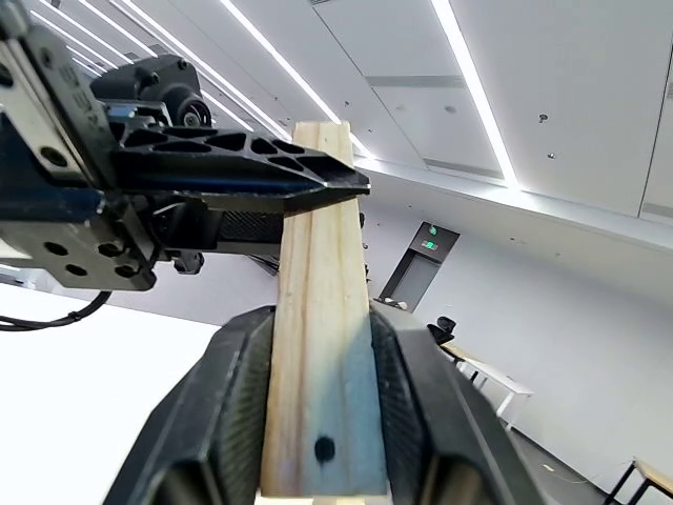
Compare the depth of the spot at pixel 232,245 and the spot at pixel 283,433. Which is farther? Use a full sentence. Checking the spot at pixel 232,245 against the spot at pixel 283,433, the farther from the camera turns out to be the spot at pixel 232,245.
What is the distance between the camera and the spot at pixel 335,359 (mm)? Tell me briefly. The spot at pixel 335,359 sits 84 millimeters from the camera.
For this image, is the camera closer to the spot at pixel 97,486 or not, when compared with the spot at pixel 255,322? No.
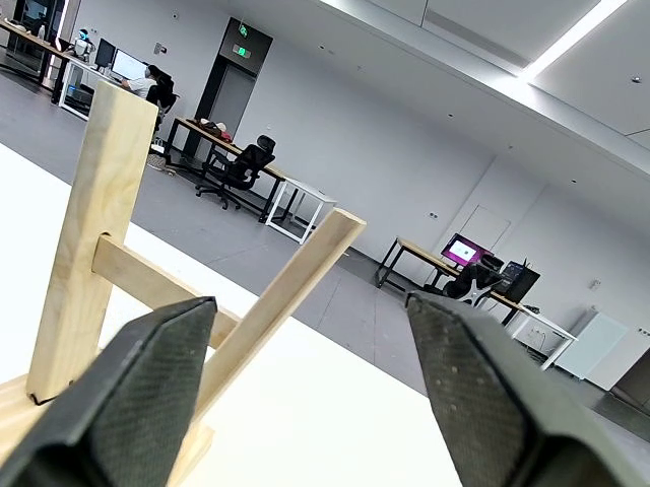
Compare the depth of the spot at pixel 373,394 and the spot at pixel 155,275. Which is farther? Use a full sentence. Checking the spot at pixel 373,394 against the spot at pixel 155,275, the farther from the camera turns out to be the spot at pixel 373,394.
What is the distance between the camera and the spot at pixel 179,417 (mm)? Tell me briefly. The spot at pixel 179,417 sits 79 millimeters from the camera.
For this image, is the camera closer to the spot at pixel 239,440 or not, when compared with the spot at pixel 64,371? No.
